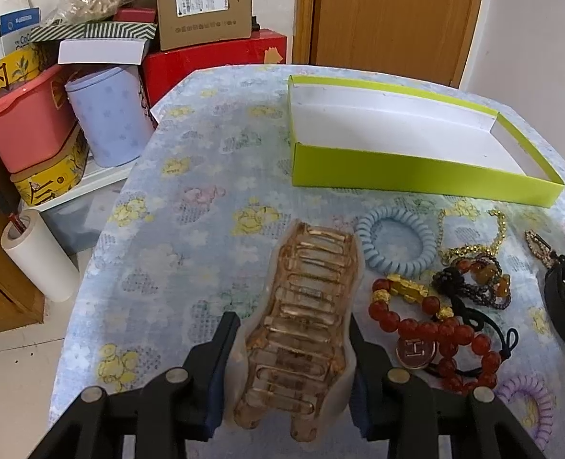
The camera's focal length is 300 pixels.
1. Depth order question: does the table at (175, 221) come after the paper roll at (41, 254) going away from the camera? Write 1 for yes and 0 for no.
0
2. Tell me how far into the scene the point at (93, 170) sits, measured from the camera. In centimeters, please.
The depth is 66.6 cm.
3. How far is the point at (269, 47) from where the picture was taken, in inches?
I'd estimate 28.0 in.
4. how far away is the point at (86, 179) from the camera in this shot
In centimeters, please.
I'd estimate 63.9 cm.
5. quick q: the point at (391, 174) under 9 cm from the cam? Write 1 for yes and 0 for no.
0
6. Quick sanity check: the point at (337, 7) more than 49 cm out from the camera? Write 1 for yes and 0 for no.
1
